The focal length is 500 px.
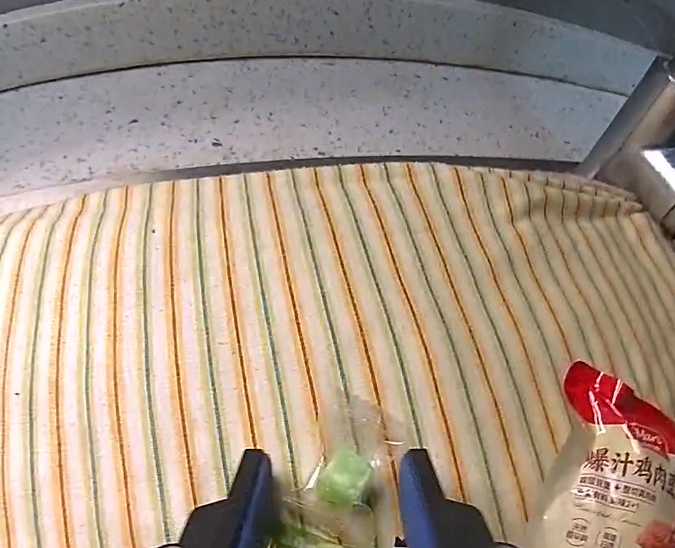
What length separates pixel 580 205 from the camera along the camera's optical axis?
0.675ft

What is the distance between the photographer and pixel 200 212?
0.173m

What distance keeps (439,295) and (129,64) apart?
22.3 centimetres

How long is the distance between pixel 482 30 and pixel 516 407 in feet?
0.848

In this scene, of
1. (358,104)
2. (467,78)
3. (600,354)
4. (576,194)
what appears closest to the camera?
(600,354)

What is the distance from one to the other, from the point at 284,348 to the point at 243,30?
0.206 meters

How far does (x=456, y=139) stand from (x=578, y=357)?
152mm

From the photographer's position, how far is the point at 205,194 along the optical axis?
0.594 feet

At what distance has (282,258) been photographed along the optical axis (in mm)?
165

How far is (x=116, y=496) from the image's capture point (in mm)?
112

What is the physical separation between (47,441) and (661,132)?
0.267 metres

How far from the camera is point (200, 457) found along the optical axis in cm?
12.3

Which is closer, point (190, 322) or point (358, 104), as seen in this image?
point (190, 322)

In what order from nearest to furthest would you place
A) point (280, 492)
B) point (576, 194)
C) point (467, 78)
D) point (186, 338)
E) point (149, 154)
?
point (280, 492)
point (186, 338)
point (576, 194)
point (149, 154)
point (467, 78)

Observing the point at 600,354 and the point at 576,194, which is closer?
the point at 600,354

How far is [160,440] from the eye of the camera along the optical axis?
12.4cm

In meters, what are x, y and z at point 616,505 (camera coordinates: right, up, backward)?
(0.086, -0.068, -0.123)

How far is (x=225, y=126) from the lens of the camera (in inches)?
9.60

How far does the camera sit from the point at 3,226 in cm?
16.1

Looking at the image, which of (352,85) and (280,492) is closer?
(280,492)

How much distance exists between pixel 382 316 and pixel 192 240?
0.224 feet

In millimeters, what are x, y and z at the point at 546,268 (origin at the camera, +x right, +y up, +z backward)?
(81, 4, -184)

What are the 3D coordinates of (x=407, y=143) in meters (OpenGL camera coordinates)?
(0.037, 0.070, -0.261)
